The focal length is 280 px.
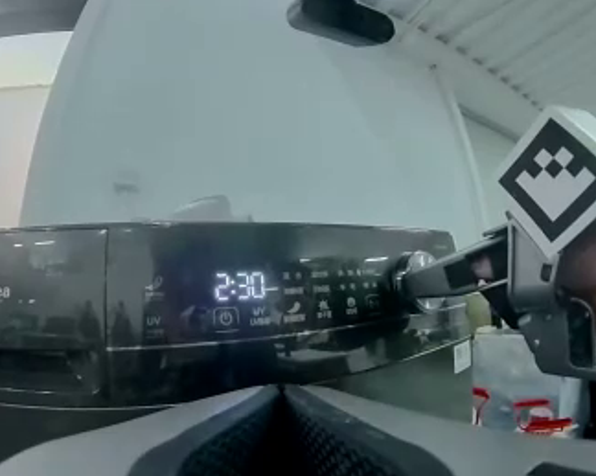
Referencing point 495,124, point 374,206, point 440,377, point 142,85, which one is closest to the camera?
point 440,377

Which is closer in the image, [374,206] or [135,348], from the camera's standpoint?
[135,348]

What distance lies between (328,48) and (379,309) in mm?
1773

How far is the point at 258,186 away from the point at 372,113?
34.41 inches

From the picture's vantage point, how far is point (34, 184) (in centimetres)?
79.5

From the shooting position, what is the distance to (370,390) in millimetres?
237

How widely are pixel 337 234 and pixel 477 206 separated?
1916mm

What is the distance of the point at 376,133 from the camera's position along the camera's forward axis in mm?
1507

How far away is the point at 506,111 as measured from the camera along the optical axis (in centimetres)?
245.7

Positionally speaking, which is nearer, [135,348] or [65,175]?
[135,348]

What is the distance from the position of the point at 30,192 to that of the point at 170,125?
2.072 feet

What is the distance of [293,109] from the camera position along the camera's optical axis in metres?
1.323

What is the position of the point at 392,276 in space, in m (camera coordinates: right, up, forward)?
(0.101, -0.040, 0.285)

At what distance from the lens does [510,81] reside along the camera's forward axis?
2.402m

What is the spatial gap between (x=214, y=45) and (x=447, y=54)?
6.496 feet

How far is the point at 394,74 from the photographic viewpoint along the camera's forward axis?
1.721 meters

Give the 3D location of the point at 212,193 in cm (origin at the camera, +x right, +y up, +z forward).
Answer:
(-34.7, 18.3, 108.5)

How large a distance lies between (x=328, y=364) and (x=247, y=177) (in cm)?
103.0

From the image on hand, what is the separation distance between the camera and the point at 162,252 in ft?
0.689

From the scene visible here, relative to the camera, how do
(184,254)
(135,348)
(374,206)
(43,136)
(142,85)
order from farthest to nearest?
(374,206) > (142,85) > (43,136) > (184,254) > (135,348)

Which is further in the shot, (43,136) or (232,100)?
(232,100)

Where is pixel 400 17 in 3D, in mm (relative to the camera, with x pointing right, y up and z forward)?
(823, 1737, 1813)

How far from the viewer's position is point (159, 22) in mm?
1143
